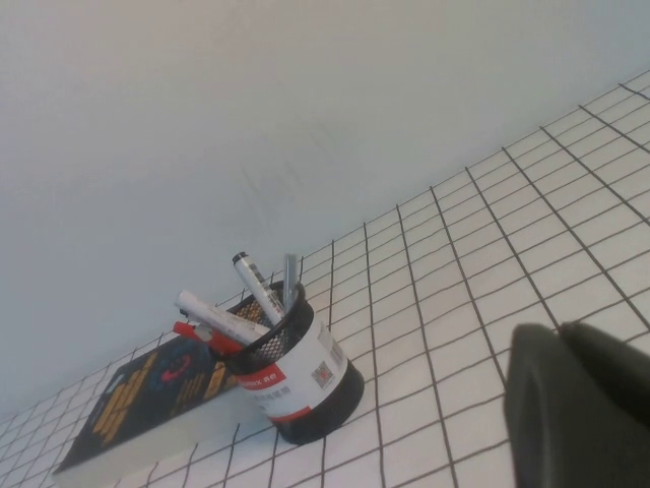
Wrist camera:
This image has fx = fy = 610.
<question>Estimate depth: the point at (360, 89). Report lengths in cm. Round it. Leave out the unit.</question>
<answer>71</answer>
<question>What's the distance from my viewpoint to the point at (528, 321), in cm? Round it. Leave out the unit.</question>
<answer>45</answer>
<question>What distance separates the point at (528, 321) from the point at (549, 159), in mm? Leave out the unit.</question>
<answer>255</answer>
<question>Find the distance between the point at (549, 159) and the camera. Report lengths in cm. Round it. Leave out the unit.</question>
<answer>64</answer>
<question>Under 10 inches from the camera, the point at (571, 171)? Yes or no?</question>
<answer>no</answer>
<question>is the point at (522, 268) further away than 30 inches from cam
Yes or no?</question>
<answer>no</answer>
